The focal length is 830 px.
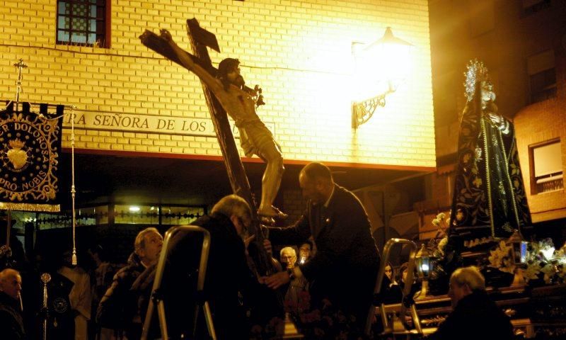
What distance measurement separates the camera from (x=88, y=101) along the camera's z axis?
49.1 feet

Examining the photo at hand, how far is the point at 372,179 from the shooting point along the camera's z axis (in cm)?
1842

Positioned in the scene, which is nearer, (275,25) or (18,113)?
(18,113)

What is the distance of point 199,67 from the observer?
30.7 feet

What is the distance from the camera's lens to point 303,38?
1686 centimetres

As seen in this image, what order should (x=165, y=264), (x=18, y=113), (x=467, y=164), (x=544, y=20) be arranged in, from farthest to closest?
(x=544, y=20)
(x=18, y=113)
(x=467, y=164)
(x=165, y=264)

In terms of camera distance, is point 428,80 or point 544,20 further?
point 544,20

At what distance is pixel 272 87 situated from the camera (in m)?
16.3

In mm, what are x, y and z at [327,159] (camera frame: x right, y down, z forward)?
(887, -220, 16625)

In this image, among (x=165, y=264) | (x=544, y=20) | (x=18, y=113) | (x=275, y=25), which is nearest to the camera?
(x=165, y=264)

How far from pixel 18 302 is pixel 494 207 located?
638cm

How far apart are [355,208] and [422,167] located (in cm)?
1003

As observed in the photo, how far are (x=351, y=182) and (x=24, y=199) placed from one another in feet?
26.0

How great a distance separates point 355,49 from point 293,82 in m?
1.67

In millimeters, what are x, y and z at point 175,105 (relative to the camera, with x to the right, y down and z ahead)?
(-2022, -1200, 15531)

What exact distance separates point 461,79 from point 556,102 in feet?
16.6

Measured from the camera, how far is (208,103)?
9.65m

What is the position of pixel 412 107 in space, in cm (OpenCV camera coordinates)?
(276, -133, 1762)

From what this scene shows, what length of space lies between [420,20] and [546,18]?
16.5 m

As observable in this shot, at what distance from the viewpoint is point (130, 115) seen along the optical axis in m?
15.2

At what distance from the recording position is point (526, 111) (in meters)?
33.2

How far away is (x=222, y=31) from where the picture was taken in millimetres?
16219

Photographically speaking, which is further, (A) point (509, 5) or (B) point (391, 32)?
(A) point (509, 5)
